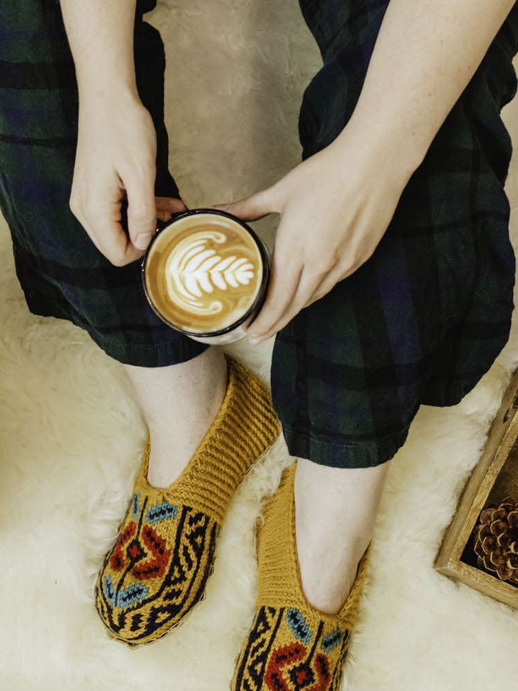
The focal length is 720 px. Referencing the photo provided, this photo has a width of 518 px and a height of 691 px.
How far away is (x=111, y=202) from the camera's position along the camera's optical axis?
1.82 feet

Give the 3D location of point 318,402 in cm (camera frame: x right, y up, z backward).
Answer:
(5, -5, -63)

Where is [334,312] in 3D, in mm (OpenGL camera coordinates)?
(63, 27, -611)

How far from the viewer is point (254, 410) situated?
33.1 inches

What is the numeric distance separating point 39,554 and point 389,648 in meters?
0.42

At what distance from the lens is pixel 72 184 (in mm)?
597

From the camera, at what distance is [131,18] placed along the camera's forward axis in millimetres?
563

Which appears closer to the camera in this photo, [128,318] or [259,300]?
[259,300]

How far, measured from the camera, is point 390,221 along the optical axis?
0.58m

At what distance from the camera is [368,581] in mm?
849

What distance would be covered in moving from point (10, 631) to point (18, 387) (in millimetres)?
278

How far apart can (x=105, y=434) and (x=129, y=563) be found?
0.51 ft

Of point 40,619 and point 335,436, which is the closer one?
point 335,436

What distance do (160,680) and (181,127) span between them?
64cm

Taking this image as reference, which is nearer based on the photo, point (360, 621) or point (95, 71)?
point (95, 71)

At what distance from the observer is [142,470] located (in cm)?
83

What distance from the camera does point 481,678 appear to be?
82cm

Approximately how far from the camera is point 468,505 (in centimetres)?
81

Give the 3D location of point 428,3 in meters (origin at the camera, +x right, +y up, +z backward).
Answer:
(0.12, 0.24, -0.52)

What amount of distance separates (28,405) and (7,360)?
0.19 ft

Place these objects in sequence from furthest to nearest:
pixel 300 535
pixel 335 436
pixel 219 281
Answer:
pixel 300 535, pixel 335 436, pixel 219 281

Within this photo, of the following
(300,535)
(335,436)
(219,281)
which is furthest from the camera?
(300,535)

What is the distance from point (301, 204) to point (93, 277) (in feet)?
0.66
